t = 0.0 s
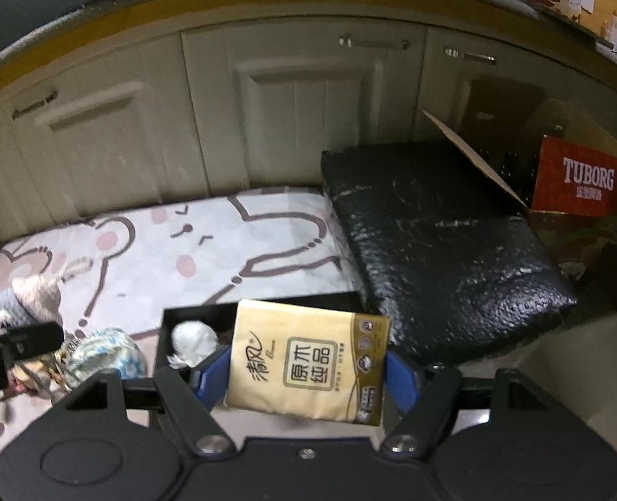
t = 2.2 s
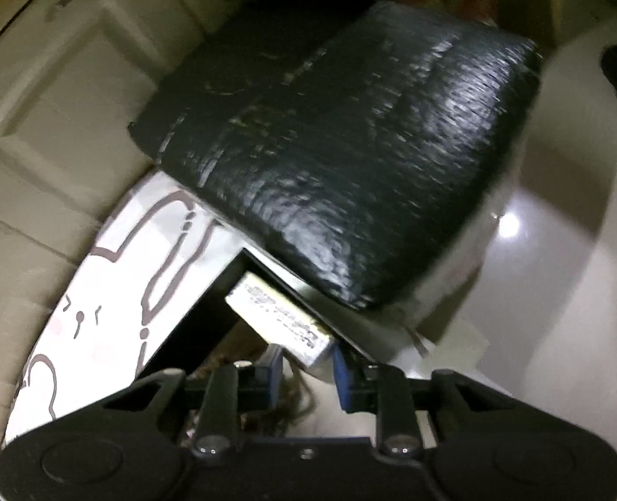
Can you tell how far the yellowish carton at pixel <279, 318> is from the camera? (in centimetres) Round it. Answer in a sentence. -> The distance between the lens and the yellowish carton at pixel <279, 318> is 18 centimeters.
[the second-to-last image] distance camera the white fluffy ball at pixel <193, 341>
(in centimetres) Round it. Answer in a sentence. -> The camera sees the white fluffy ball at pixel <193, 341> at a depth of 28 centimeters.
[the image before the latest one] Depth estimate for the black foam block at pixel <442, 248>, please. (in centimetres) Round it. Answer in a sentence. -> Looking through the camera, the black foam block at pixel <442, 248> is about 33 centimeters away.
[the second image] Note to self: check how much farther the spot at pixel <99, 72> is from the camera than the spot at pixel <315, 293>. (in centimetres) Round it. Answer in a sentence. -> The range offset of the spot at pixel <99, 72> beyond the spot at pixel <315, 293> is 11 centimeters.
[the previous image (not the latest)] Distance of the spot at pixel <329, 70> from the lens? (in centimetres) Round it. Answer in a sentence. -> The distance between the lens and the spot at pixel <329, 70> is 42 centimeters.
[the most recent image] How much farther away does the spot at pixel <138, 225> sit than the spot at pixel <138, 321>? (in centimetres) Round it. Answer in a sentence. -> Relative to the camera, the spot at pixel <138, 225> is deeper than the spot at pixel <138, 321> by 6 centimeters.
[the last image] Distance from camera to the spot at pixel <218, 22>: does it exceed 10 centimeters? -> yes
